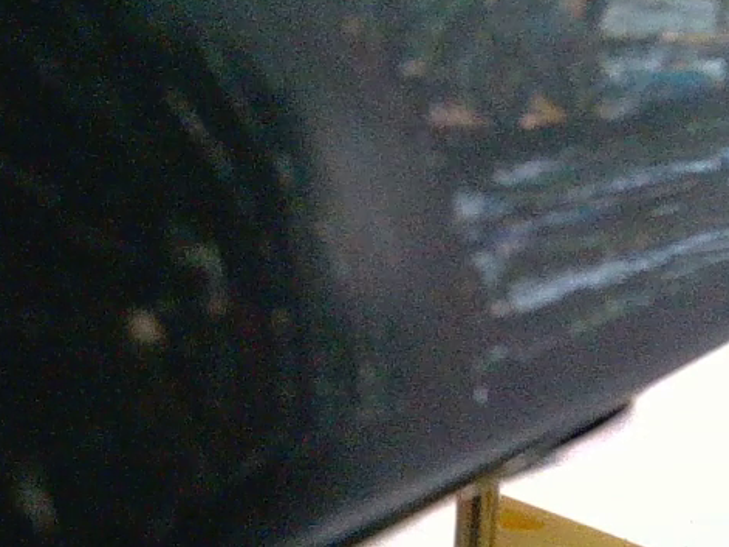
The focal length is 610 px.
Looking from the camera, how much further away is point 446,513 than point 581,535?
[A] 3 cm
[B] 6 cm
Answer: [B] 6 cm
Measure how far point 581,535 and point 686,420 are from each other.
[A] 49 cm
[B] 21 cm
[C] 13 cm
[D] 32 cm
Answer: [C] 13 cm
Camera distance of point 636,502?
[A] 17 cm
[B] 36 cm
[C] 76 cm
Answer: [A] 17 cm
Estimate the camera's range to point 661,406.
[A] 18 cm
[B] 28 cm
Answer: [A] 18 cm
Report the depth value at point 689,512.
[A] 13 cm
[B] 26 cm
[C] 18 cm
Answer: [C] 18 cm
